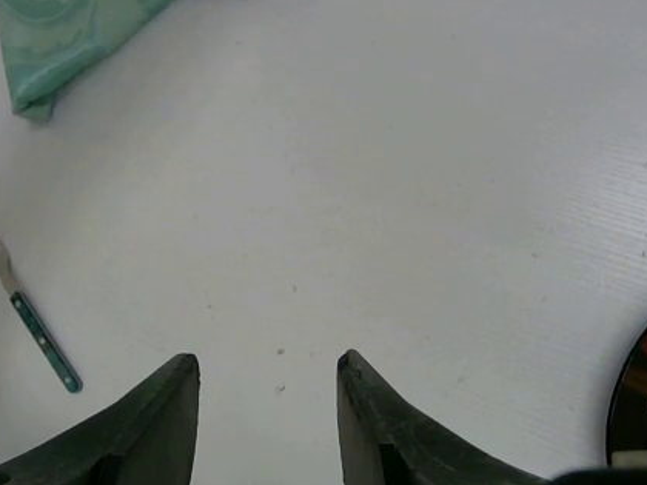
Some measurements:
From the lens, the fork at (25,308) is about 21 inches away.
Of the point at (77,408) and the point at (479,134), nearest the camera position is the point at (479,134).
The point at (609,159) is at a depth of 15 inches.
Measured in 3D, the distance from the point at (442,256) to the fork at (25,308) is 15 inches.
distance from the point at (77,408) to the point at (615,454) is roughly 16 inches
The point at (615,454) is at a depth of 13 inches.
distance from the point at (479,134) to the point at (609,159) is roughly 3 inches
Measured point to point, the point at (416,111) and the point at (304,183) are 4 inches apart.
